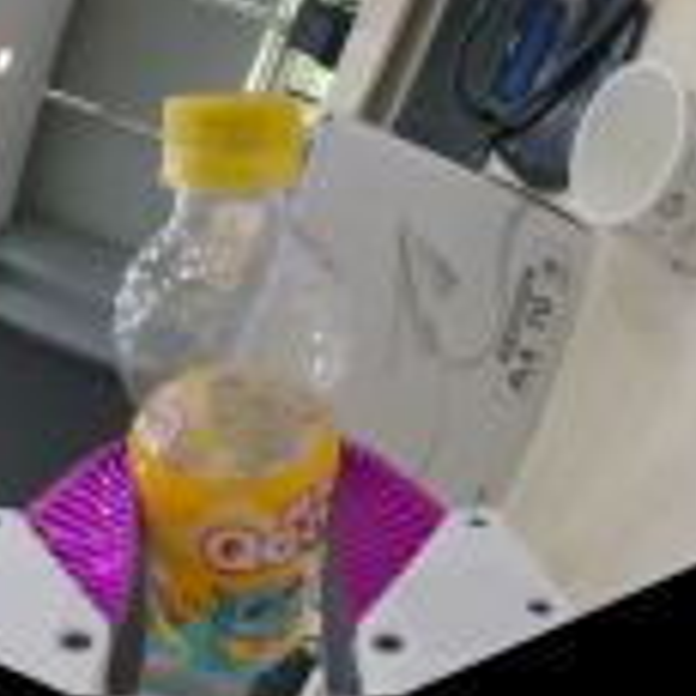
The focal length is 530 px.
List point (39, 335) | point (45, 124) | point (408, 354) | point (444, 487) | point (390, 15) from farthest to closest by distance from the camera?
1. point (45, 124)
2. point (39, 335)
3. point (390, 15)
4. point (444, 487)
5. point (408, 354)

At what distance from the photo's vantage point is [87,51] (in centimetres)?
396.1

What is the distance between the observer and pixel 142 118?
439.7cm

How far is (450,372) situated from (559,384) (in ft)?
0.302

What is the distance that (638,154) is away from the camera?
27.6cm

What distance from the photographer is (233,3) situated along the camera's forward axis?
12.893ft

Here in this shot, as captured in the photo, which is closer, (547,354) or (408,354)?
(408,354)

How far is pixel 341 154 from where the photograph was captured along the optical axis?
28.7 cm

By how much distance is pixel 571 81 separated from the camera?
0.368 metres

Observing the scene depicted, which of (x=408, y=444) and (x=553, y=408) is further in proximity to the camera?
(x=553, y=408)

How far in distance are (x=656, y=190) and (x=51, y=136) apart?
18.037ft

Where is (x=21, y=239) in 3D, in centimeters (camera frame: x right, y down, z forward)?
(-306.3, -93.5, 424.1)

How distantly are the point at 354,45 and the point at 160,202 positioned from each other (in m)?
3.537

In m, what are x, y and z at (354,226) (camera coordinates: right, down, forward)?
(0.004, -0.068, 0.297)

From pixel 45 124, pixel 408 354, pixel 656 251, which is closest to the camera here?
pixel 656 251

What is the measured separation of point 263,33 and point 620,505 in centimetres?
493.3

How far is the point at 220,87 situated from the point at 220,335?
16.425 feet

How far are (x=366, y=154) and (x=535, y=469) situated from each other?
0.242 metres

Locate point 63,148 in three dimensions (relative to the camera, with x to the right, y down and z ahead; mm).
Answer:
(-2790, -1919, 4417)

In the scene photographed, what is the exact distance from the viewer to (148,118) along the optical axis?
4406mm

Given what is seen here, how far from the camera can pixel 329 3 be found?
12.387ft

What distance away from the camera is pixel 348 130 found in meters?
0.286

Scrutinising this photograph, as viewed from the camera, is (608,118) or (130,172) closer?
(608,118)
